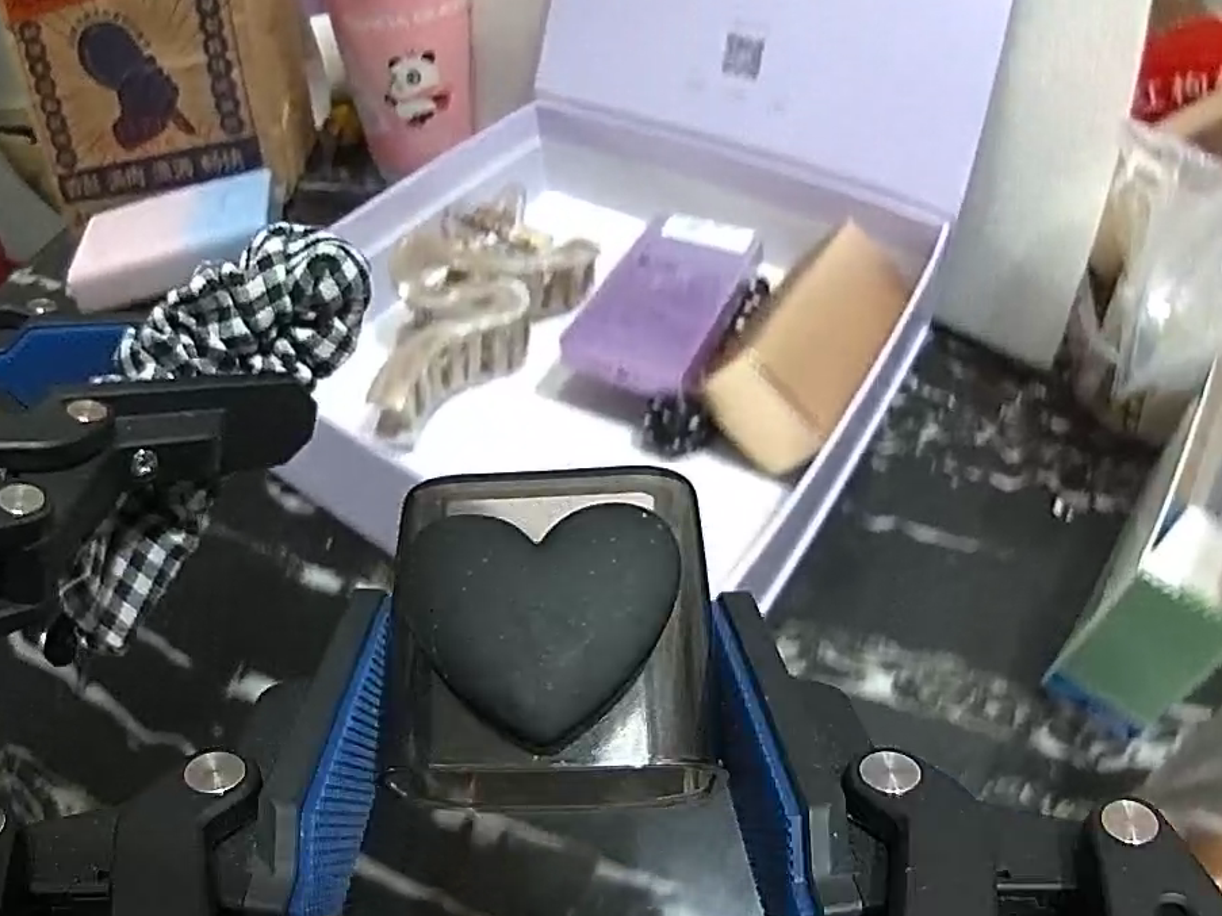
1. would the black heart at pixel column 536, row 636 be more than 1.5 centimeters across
Yes.
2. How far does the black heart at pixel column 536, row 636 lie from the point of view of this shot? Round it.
I'd estimate 0.10 meters.
